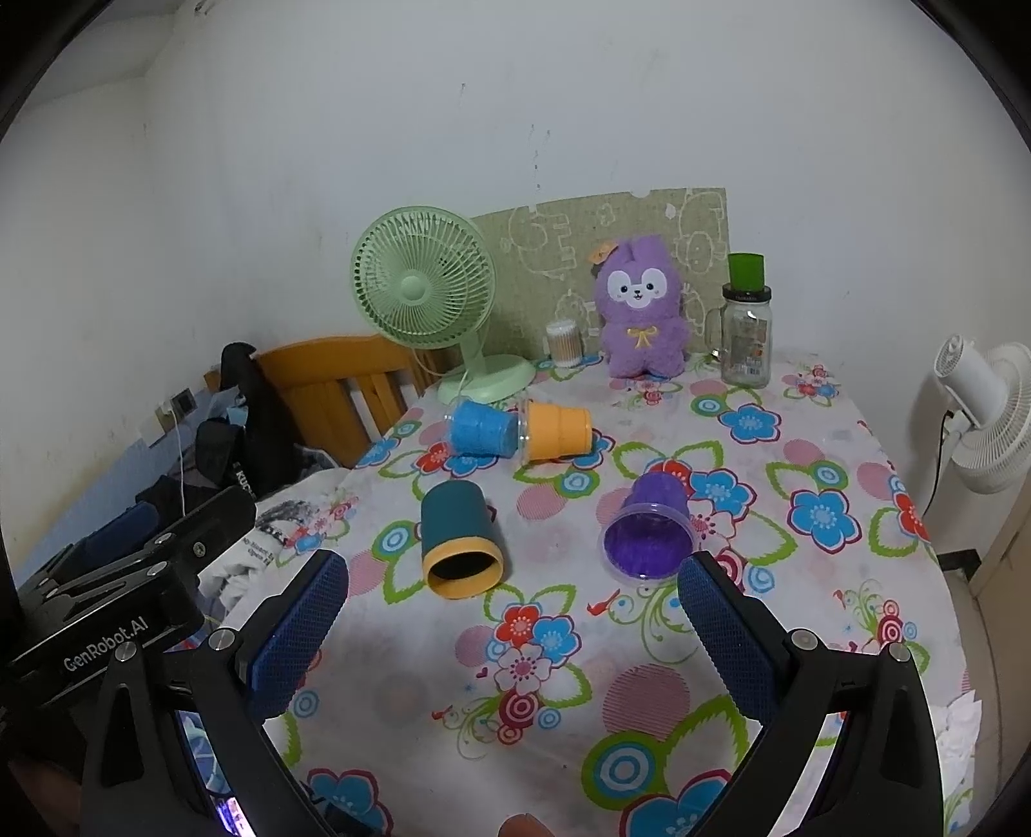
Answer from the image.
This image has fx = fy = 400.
**Would the purple cup at (645, 541) need a longer hook than the green fan at (420, 266) to pull it in to the camera?**
no

**Would the green lid at (746, 266) appear on the right or left if this photo were shown unmirrored?**
right

**If a gradient fades the image to black at its top edge, which of the green lid at (746, 266) or the orange cup at (556, 431) would be dimmed more?**
the green lid

**If you cut the photo vertically between the green fan at (420, 266) and the green lid at (746, 266), would the green lid at (746, 266) be on the left-hand piece?**
no

